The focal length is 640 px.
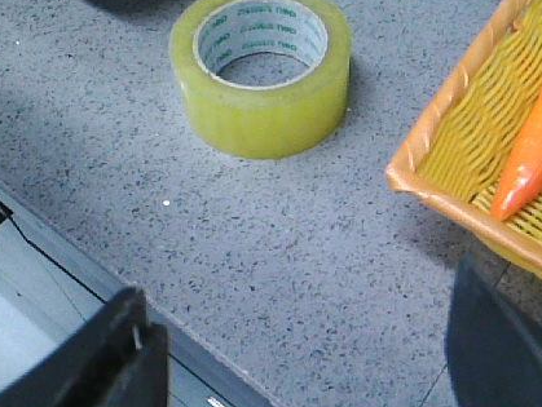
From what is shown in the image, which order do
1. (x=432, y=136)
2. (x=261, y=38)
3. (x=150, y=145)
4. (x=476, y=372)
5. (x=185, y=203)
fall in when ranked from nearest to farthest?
(x=476, y=372) → (x=432, y=136) → (x=185, y=203) → (x=150, y=145) → (x=261, y=38)

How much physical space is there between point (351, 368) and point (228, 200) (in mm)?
119

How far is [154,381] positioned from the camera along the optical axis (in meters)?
0.113

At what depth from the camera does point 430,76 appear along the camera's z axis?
0.422 meters

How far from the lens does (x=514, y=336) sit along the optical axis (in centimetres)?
9.0

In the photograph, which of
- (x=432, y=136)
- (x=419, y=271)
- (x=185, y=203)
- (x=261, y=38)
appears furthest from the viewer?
(x=261, y=38)

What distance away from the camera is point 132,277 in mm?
353

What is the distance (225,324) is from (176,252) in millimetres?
52

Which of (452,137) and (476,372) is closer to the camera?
(476,372)

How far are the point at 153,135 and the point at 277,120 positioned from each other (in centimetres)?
9.0

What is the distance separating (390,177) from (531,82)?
0.142 metres

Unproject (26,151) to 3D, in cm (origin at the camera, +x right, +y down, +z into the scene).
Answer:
(-15.2, -3.3, 40.2)

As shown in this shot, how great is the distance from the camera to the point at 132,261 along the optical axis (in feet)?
1.174

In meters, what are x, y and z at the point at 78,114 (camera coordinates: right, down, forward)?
(-0.125, -0.058, 0.417)

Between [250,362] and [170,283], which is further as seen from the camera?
[170,283]

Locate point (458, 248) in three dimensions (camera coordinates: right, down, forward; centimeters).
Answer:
(10.3, 2.5, 35.2)

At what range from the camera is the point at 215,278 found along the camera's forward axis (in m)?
0.349

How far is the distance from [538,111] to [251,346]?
20.6 cm

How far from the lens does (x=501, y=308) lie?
98mm

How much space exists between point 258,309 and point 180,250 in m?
0.057

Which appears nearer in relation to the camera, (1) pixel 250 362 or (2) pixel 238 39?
(1) pixel 250 362

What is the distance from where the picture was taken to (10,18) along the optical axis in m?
0.469

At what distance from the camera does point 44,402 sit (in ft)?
0.262
